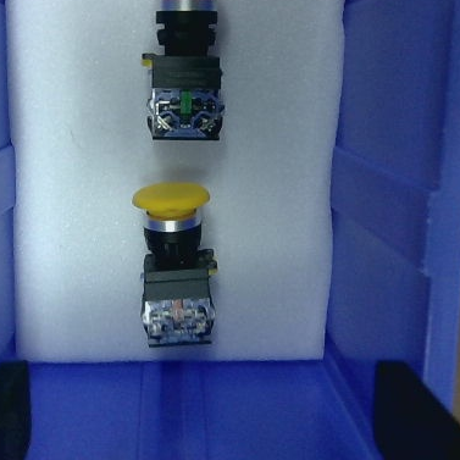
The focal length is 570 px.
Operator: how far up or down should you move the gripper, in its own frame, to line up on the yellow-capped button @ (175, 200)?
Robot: Move the gripper 0.028 m up.
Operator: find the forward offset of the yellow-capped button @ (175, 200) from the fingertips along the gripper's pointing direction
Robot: 0.125 m along the approach axis.
